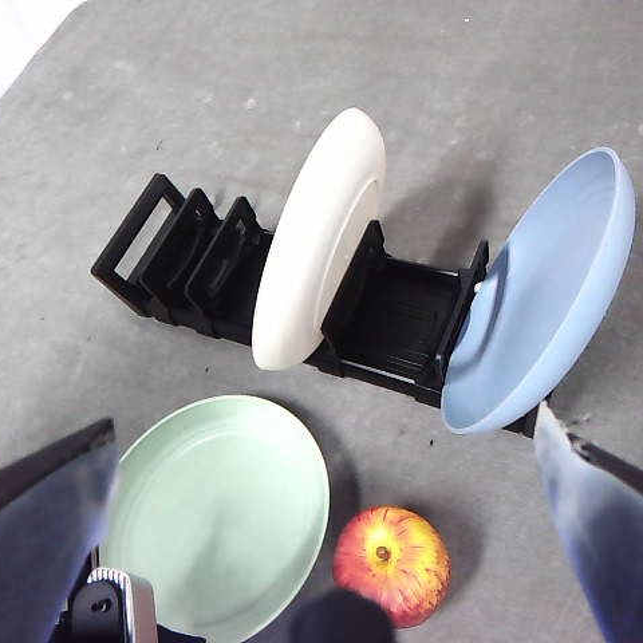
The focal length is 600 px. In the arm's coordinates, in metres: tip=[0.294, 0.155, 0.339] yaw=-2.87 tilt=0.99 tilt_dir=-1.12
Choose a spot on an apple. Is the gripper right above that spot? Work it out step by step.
Apple: pixel (390, 564)
Going straight down, the gripper lands at: (455, 631)
Error right in the picture ~ -0.030 m
Error up in the picture ~ 0.029 m
Picture right, in the arm's axes = (cos(yaw), sin(yaw)) = (cos(-2.87), sin(-2.87)) = (-0.963, -0.268)
Picture up, in the arm's axes = (-sin(yaw), cos(yaw)) = (0.268, -0.963)
Move = error right * picture right + error up * picture up = -0.030 * (-0.963, -0.268) + 0.029 * (0.268, -0.963) = (0.037, -0.020) m
New position = tip + move = (0.294, 0.155) + (0.037, -0.020) = (0.331, 0.135) m
Distance to move = sqrt(0.037**2 + (-0.020)**2) = 0.042 m
Lined up (within 0.02 m)? 0.042 >= 0.02, so no
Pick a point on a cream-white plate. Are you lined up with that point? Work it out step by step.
Cream-white plate: pixel (316, 241)
Going straight down, the gripper lands at: (455, 631)
Error right in the picture ~ -0.044 m
Error up in the picture ~ 0.180 m
Picture right, in the arm's axes = (cos(yaw), sin(yaw)) = (cos(-2.87), sin(-2.87)) = (-0.963, -0.268)
Picture up, in the arm's axes = (-sin(yaw), cos(yaw)) = (0.268, -0.963)
Move = error right * picture right + error up * picture up = -0.044 * (-0.963, -0.268) + 0.180 * (0.268, -0.963) = (0.091, -0.162) m
New position = tip + move = (0.294, 0.155) + (0.091, -0.162) = (0.385, -0.007) m
Distance to move = sqrt(0.091**2 + (-0.162)**2) = 0.186 m
Lined up (within 0.02 m)? 0.186 >= 0.02, so no
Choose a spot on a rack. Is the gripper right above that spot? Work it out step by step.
Rack: pixel (390, 315)
Going straight down, the gripper lands at: (455, 631)
Error right in the picture ~ -0.027 m
Error up in the picture ~ 0.238 m
Picture right, in the arm's axes = (cos(yaw), sin(yaw)) = (cos(-2.87), sin(-2.87)) = (-0.963, -0.268)
Picture up, in the arm's axes = (-sin(yaw), cos(yaw)) = (0.268, -0.963)
Move = error right * picture right + error up * picture up = -0.027 * (-0.963, -0.268) + 0.238 * (0.268, -0.963) = (0.090, -0.222) m
New position = tip + move = (0.294, 0.155) + (0.090, -0.222) = (0.384, -0.067) m
Distance to move = sqrt(0.090**2 + (-0.222)**2) = 0.240 m
Lined up (within 0.02 m)? 0.240 >= 0.02, so no
